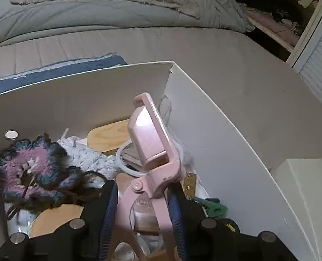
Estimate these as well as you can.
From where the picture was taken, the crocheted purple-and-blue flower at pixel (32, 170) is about 0.154 m away.
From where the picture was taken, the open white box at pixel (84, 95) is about 0.222 m away.
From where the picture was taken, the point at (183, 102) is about 0.260 m away.
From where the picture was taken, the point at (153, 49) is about 0.527 m away.
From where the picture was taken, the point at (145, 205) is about 0.196 m away.
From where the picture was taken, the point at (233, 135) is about 0.202 m away.
